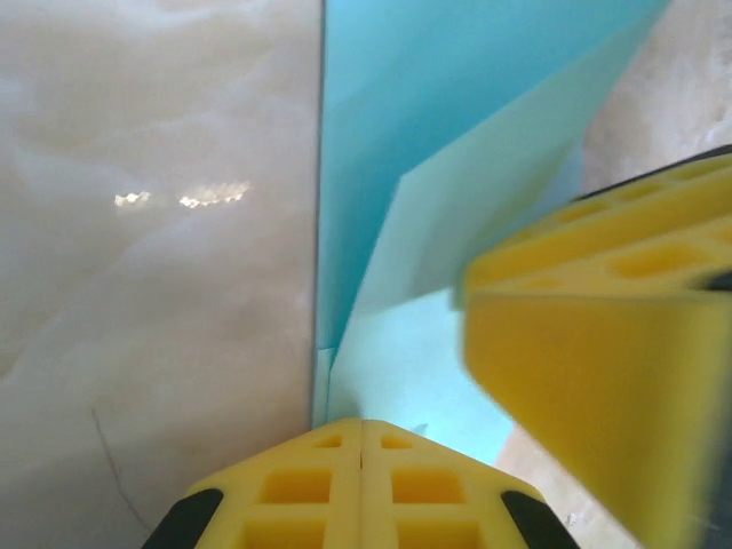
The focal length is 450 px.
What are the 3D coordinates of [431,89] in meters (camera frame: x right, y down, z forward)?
(0.015, -0.040, 0.095)

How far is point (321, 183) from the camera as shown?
82 millimetres

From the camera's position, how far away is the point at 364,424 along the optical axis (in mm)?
88

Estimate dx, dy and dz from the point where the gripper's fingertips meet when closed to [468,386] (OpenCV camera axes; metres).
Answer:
(0.027, -0.007, 0.021)

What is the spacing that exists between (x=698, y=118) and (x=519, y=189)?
13.4 centimetres

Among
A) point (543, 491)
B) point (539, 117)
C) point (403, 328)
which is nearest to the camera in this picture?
point (403, 328)

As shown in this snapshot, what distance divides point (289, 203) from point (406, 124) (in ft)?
0.103

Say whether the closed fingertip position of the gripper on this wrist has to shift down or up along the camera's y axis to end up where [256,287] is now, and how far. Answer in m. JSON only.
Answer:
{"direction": "up", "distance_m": 0.033}

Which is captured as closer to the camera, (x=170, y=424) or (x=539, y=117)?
(x=170, y=424)

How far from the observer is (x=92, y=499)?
0.066m

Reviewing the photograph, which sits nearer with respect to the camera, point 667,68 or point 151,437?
point 151,437

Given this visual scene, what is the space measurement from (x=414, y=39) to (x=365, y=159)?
27 millimetres

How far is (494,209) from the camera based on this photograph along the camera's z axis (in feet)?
0.370

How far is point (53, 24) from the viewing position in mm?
55

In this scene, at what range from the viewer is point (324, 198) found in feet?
0.272

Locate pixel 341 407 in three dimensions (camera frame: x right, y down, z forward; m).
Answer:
(-0.004, 0.026, 0.092)

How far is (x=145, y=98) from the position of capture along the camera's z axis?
0.206 ft

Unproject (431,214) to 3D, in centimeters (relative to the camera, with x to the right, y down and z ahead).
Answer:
(1.6, -1.4, 10.0)

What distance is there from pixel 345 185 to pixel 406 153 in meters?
0.017

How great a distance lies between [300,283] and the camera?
3.25 inches

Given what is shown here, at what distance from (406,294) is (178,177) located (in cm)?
5.2

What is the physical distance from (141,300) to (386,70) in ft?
0.201

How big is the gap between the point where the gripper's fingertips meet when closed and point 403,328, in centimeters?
2.5

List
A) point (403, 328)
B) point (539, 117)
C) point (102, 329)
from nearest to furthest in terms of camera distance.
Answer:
point (102, 329)
point (403, 328)
point (539, 117)

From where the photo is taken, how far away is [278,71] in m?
0.074

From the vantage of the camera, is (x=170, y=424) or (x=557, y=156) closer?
(x=170, y=424)

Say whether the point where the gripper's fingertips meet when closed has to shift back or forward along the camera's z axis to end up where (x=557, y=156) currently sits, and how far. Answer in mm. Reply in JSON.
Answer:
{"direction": "forward", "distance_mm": 34}
